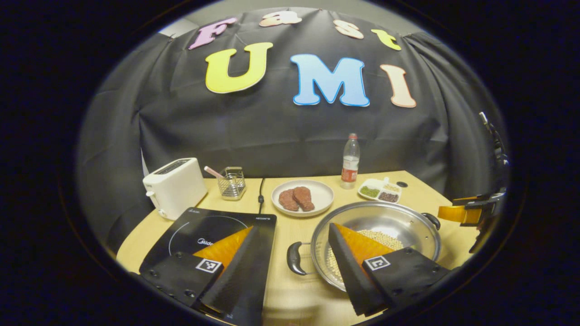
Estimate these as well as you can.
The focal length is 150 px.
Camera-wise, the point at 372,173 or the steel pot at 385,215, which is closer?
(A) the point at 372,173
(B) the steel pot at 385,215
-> B
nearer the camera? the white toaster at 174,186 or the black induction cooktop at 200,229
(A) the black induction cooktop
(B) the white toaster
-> A
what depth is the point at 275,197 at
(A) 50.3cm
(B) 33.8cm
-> A
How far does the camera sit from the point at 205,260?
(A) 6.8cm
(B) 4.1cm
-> A
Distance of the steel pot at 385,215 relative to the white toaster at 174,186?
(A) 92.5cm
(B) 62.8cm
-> B
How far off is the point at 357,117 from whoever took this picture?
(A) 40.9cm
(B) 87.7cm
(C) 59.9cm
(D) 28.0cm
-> C
